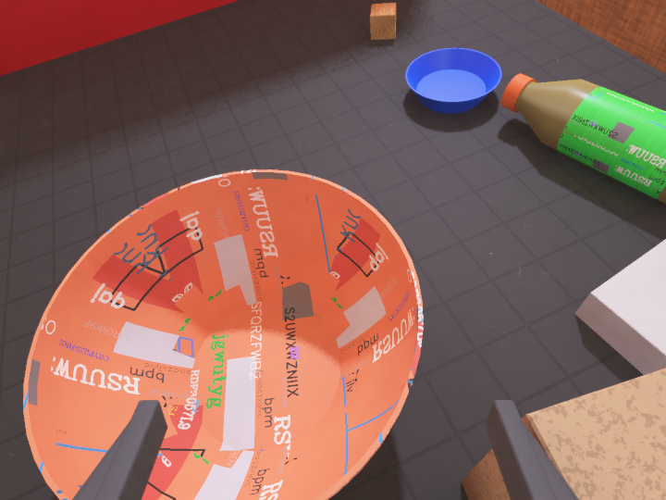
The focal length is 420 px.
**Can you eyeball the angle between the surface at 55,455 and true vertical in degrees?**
6°

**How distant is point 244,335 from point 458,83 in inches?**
12.9 in

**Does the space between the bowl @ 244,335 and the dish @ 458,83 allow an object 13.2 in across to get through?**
no

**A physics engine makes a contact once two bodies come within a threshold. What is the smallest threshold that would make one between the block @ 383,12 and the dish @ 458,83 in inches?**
3.2 in

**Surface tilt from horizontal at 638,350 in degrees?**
90°

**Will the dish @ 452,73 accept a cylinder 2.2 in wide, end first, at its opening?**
yes

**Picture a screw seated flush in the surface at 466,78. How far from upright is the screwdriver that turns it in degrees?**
0°

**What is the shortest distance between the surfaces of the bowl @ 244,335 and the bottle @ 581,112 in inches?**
7.8 in

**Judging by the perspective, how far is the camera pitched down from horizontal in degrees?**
54°

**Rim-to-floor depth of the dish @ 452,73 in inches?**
0.7 in

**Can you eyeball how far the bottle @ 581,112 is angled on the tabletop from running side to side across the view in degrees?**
49°

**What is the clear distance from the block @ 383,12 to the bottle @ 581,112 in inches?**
7.2 in

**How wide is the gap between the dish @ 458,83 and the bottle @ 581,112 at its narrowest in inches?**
0.7 in

